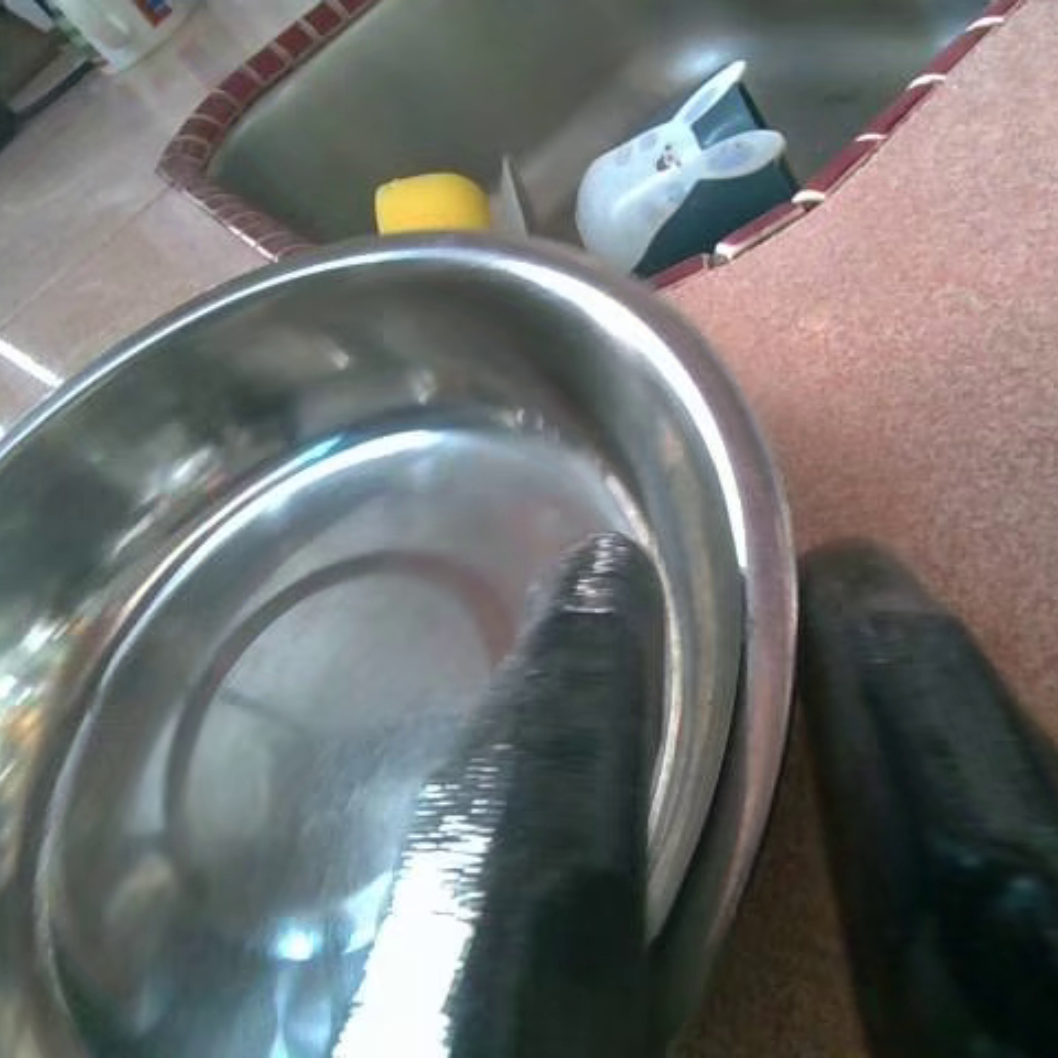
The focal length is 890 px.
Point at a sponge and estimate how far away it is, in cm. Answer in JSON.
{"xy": [433, 199], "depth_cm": 39.7}
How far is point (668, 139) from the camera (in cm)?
38.1
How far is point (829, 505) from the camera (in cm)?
12.1
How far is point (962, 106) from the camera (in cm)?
16.4
